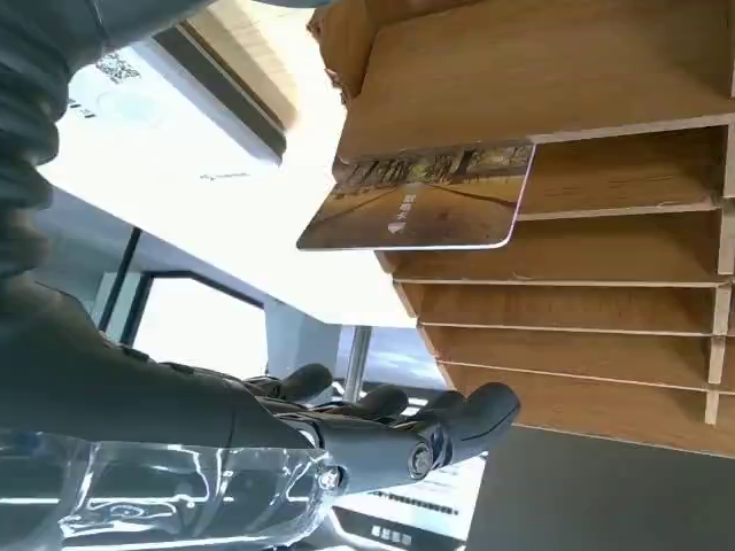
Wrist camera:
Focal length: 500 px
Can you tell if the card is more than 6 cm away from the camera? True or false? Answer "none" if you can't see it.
True
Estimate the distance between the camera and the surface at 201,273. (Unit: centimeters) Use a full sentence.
Looking through the camera, the surface at 201,273 is about 358.6 cm away.
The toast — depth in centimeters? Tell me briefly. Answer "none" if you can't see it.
none
